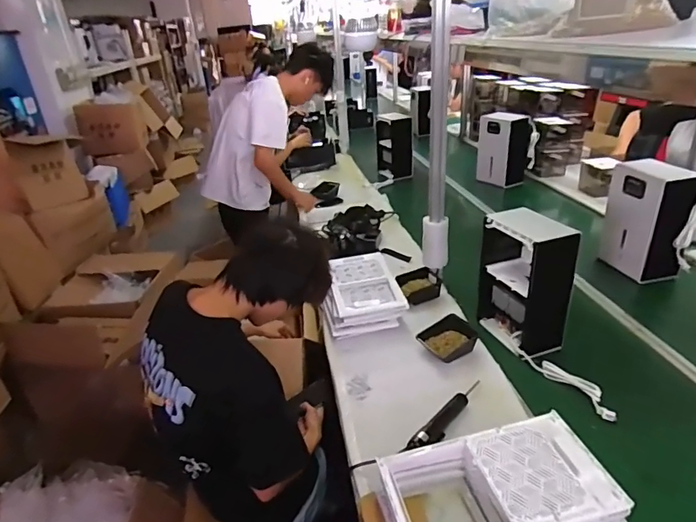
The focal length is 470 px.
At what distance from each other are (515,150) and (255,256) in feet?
6.296

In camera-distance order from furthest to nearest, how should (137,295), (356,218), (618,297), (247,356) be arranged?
(137,295) → (356,218) → (618,297) → (247,356)

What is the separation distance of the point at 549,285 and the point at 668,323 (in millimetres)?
719

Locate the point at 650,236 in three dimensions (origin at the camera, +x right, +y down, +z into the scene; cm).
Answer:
(96.0, -7.7, 154.2)

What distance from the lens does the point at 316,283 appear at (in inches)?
44.73

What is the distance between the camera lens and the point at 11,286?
7.856 ft

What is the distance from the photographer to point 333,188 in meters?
2.660

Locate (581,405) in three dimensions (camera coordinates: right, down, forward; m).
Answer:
(0.543, 0.336, 1.125)

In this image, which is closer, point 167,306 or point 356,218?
point 167,306

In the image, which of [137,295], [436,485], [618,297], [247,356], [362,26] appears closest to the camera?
[436,485]

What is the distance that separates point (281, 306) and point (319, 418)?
17.23 inches

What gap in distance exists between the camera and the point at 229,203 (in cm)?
208.3

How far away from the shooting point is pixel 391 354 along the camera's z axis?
132.5 centimetres

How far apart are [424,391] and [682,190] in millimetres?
1025

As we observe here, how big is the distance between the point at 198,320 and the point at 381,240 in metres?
0.989

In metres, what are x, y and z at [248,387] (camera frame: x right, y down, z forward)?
(-0.288, 0.364, 1.338)

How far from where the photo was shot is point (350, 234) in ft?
6.523

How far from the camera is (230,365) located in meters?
1.299

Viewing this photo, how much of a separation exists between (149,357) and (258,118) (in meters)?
1.268

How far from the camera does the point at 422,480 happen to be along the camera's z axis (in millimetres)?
895

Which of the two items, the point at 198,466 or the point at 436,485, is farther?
the point at 198,466

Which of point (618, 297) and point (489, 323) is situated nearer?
point (489, 323)

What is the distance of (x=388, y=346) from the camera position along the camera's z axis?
4.456 feet
